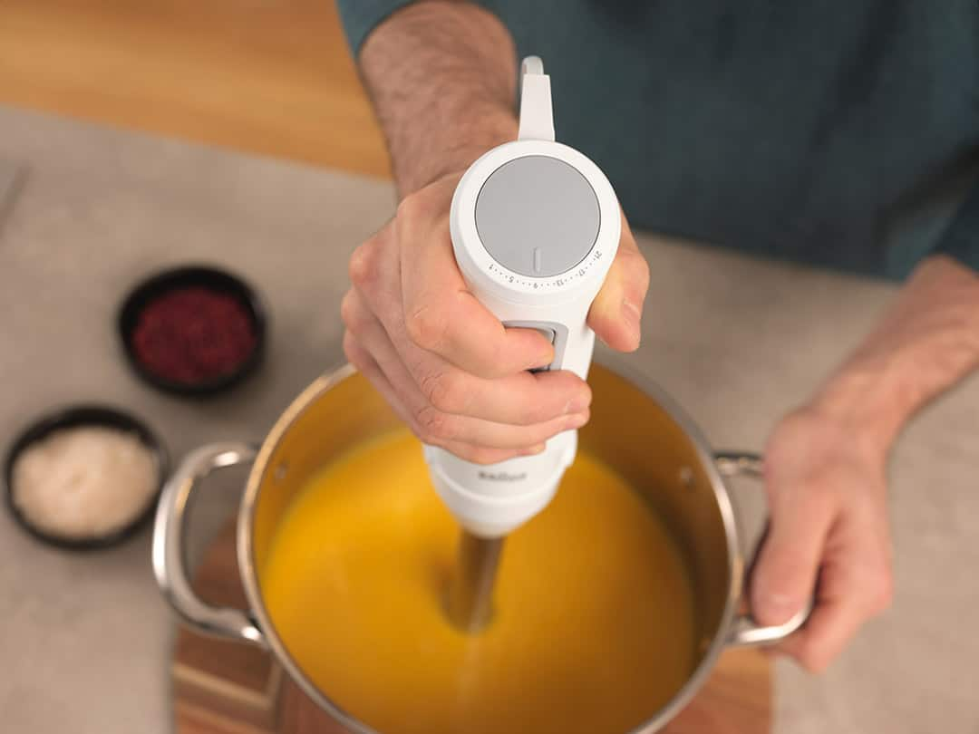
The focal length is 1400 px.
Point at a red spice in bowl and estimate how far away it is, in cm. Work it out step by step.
Position in the image: (193, 330)
Edge pixels: (119, 328), (264, 332)
Size in the image = sqrt((264 - 119)^2 + (332 - 328)^2) = 145 px
True size ≈ 8.4 cm
Distance = focal length * true size / size in the image = 1400 * 8.4 / 145 = 81.1 cm
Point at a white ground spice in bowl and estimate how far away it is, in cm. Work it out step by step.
Position in the image: (83, 480)
Edge pixels: (11, 490), (158, 471)
Size in the image = sqrt((158 - 11)^2 + (490 - 471)^2) = 148 px
True size ≈ 8.2 cm
Distance = focal length * true size / size in the image = 1400 * 8.2 / 148 = 77.6 cm
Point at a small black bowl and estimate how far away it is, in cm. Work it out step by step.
Position in the image: (191, 281)
Edge pixels: (119, 316), (264, 332)
Size in the image = sqrt((264 - 119)^2 + (332 - 316)^2) = 146 px
True size ≈ 8.5 cm
Distance = focal length * true size / size in the image = 1400 * 8.5 / 146 = 81.5 cm
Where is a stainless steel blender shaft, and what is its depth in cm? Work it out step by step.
Position in the image: (474, 583)
Edge pixels: (465, 632), (481, 537)
Size in the image = sqrt((481 - 465)^2 + (632 - 537)^2) = 96 px
True size ≈ 4.6 cm
Distance = focal length * true size / size in the image = 1400 * 4.6 / 96 = 67.1 cm
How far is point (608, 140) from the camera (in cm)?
89.7
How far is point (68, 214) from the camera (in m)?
0.874
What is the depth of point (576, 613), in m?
0.731
